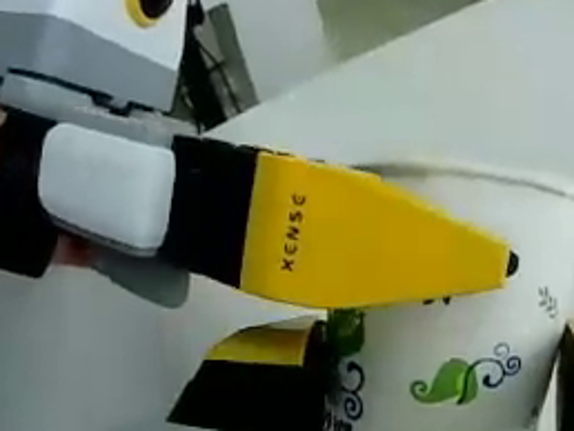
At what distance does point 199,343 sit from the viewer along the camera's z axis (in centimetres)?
28.6

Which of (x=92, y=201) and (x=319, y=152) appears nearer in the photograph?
(x=92, y=201)

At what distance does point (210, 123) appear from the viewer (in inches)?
24.42

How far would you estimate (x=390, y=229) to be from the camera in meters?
0.081

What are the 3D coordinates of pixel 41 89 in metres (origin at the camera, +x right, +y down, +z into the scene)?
(-0.074, -0.031, 0.121)

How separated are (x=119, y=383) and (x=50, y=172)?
0.761 ft

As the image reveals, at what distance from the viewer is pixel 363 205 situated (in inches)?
3.21

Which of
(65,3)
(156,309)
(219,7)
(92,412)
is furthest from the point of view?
(219,7)

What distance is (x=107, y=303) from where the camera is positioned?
34.1cm

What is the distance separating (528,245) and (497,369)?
0.089 feet

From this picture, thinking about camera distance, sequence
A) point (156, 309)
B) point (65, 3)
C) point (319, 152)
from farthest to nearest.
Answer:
point (319, 152)
point (156, 309)
point (65, 3)

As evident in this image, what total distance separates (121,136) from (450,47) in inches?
19.46

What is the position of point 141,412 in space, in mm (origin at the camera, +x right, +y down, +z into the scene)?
(-94, 119, 257)

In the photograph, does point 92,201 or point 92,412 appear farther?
point 92,412

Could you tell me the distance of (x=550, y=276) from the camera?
87mm

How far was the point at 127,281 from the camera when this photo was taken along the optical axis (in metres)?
0.122

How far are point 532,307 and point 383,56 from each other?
49.6 cm

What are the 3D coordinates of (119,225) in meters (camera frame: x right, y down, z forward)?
(-0.034, 0.003, 0.089)

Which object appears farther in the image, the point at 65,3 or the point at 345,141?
the point at 345,141

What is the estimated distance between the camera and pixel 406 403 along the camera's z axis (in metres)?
0.091

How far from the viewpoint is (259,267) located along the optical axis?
8.6cm
